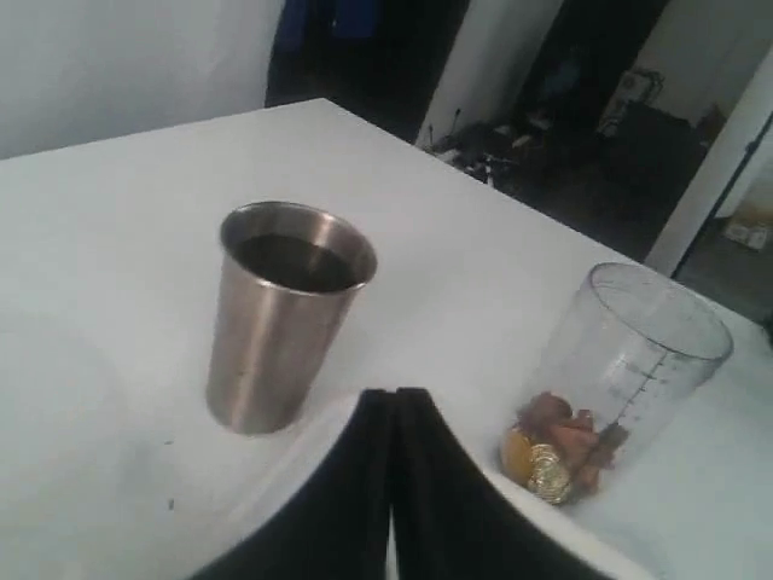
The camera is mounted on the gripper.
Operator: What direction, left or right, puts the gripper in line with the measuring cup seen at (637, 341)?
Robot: Right
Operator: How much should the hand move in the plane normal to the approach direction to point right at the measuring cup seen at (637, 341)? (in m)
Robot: 0.134 meters to the right, then 0.080 meters down
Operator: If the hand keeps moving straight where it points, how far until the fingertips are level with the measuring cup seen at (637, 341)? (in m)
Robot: About 0.185 meters
